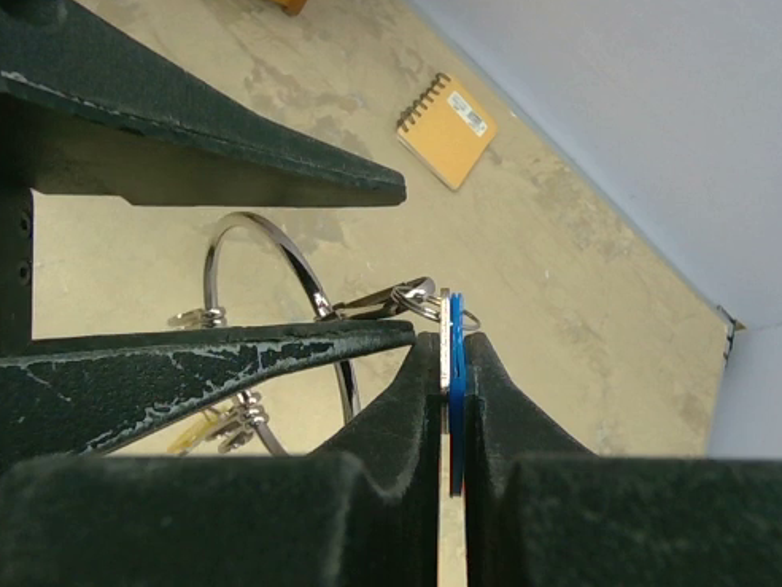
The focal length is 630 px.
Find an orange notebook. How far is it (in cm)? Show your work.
Position in the image: (444, 126)
Endpoints: (417, 99), (478, 158)
Size in pixels = sqrt((478 - 417)^2 + (158 - 99)^2) = 85 px
Actual size: about 8.3 cm
Depth = focal length * actual size / size in pixels = 630 * 8.3 / 85 = 61.5 cm
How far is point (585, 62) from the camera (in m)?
0.658
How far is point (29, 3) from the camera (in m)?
0.081
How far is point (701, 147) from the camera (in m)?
0.677
